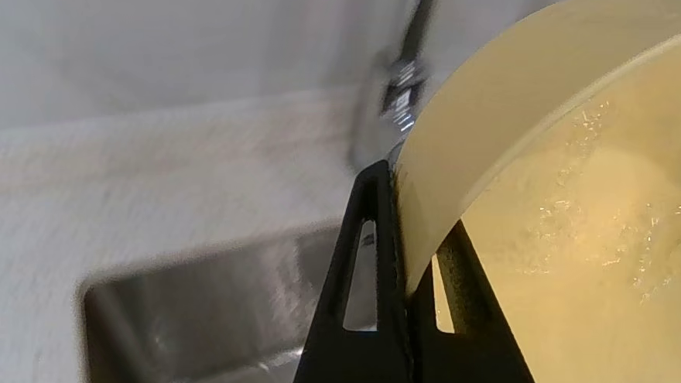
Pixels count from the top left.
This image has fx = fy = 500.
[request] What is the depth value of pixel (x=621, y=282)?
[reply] 0.177 meters
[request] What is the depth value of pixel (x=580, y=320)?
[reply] 0.179 meters
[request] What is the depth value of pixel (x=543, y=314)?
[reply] 0.181 meters
